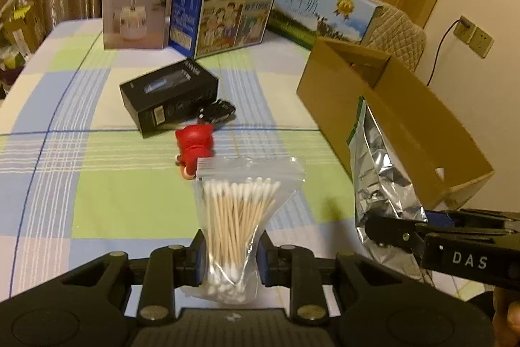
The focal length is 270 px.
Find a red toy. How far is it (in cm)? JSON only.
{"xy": [196, 137], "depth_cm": 33.2}
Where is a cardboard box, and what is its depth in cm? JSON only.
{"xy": [445, 165], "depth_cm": 38.7}
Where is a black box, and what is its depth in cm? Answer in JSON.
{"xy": [171, 94], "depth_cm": 35.0}
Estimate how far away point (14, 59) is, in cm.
72.1
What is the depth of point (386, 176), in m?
0.182
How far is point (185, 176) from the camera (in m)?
0.332
